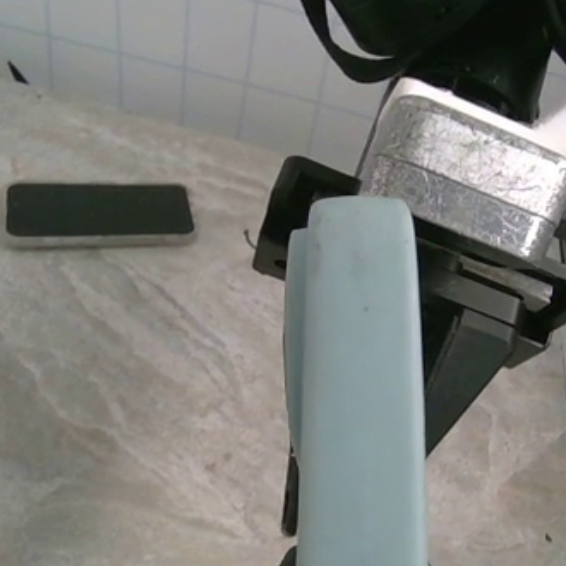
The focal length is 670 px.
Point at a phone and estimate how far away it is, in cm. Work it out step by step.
Pixel: (47, 213)
Edge pixels: (6, 215), (191, 215)
Size in pixels = 191 - 6 = 185 px
Actual size ≈ 14.4 cm
Distance = focal length × actual size / size in pixels = 670 × 14.4 / 185 = 52.2 cm
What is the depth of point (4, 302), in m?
0.483
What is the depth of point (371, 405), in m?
0.061
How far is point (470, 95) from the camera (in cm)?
22.9
